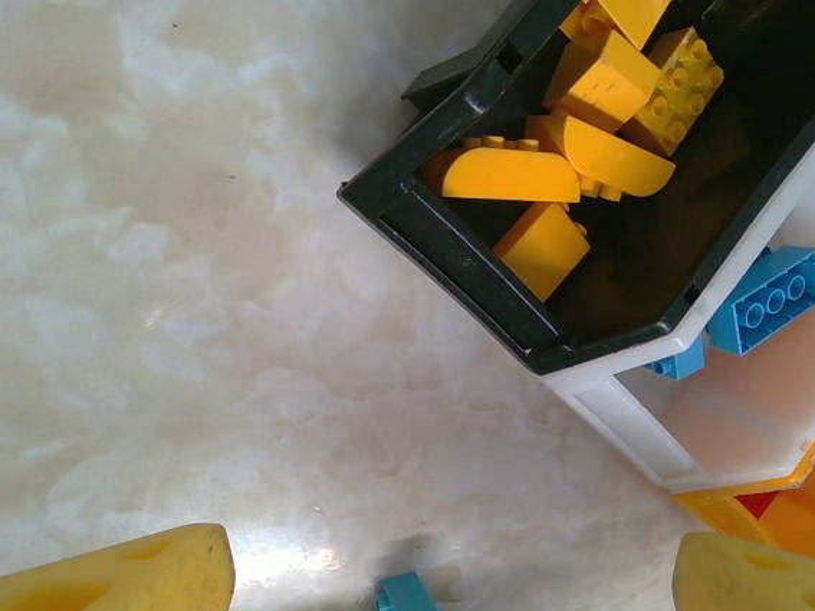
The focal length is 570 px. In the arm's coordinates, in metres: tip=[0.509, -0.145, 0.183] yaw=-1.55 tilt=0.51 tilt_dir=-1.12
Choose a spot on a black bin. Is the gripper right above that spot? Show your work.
Black bin: pixel (794, 58)
Where the gripper would land: (279, 345)
Gap right in the image ≈ 0.206 m
Gap up in the image ≈ 0.117 m
Image right, in the arm's axes = (cos(yaw), sin(yaw)) = (cos(-1.55), sin(-1.55)) = (0.021, -1.000)
Image up, in the arm's axes = (-sin(yaw), cos(yaw)) = (1.000, 0.021)
Move = gap right * image right + gap up * image up = 0.206 * (0.021, -1.000) + 0.117 * (1.000, 0.021) = (0.121, -0.204) m
Goal = tip + move = (0.509, -0.145) + (0.121, -0.204) = (0.630, -0.349) m
Length of the move = sqrt(0.121^2 + (-0.204)^2) = 0.237 m
Lined up (within 0.02 m)? 0.237 >= 0.02, so no
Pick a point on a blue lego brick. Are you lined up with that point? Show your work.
Blue lego brick: pixel (781, 286)
Where the gripper would land: (279, 345)
Gap right in the image ≈ 0.248 m
Gap up in the image ≈ 0.015 m
Image right, in the arm's axes = (cos(yaw), sin(yaw)) = (cos(-1.55), sin(-1.55)) = (0.021, -1.000)
Image up, in the arm's axes = (-sin(yaw), cos(yaw)) = (1.000, 0.021)
Move = gap right * image right + gap up * image up = 0.248 * (0.021, -1.000) + 0.015 * (1.000, 0.021) = (0.020, -0.248) m
Goal = tip + move = (0.509, -0.145) + (0.020, -0.248) = (0.529, -0.393) m
Length of the move = sqrt(0.020^2 + (-0.248)^2) = 0.249 m
Lined up (within 0.02 m)? 0.249 >= 0.02, so no
